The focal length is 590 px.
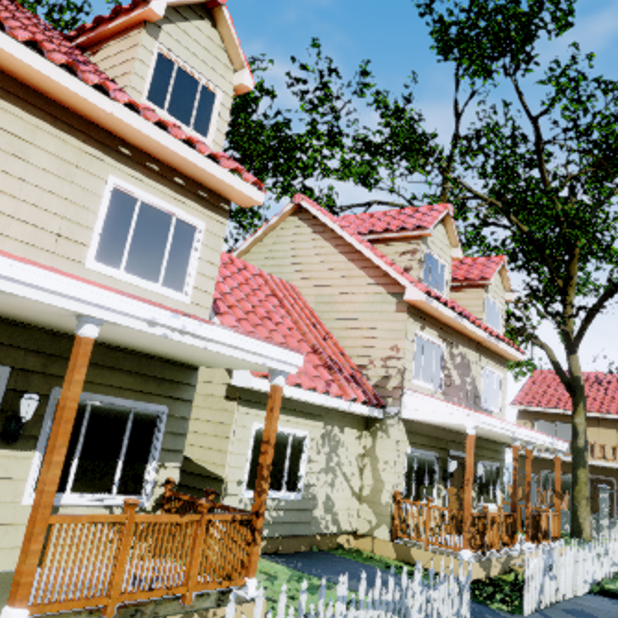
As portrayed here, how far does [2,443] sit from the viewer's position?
23.4 ft

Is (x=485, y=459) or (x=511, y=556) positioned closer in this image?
(x=511, y=556)

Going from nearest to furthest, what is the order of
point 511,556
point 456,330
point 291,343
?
point 291,343 < point 511,556 < point 456,330

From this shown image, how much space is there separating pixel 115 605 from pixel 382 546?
9.61 meters

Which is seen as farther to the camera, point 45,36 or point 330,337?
point 330,337

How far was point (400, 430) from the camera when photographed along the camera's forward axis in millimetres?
15388

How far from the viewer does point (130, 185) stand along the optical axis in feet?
27.9

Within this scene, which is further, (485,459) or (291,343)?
(485,459)

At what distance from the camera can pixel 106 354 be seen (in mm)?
8274

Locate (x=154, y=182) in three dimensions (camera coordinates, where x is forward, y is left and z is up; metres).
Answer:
(8.89, 2.40, 1.99)

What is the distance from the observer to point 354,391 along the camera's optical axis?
14700mm

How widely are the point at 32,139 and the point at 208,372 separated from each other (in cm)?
644

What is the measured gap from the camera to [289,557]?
498 inches

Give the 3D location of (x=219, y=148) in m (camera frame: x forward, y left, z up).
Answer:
(10.03, 1.58, 2.84)

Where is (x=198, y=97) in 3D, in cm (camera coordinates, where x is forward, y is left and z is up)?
(966, 189, 365)

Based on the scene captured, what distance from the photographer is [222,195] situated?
10.1 meters

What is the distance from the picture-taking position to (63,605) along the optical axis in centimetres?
588

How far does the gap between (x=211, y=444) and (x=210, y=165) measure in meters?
5.64

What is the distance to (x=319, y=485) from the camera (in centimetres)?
1404

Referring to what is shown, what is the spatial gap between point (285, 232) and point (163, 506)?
11.3m

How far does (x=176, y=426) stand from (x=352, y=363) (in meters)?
7.51

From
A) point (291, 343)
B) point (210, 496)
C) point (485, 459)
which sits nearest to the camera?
point (210, 496)

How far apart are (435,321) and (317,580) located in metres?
8.23
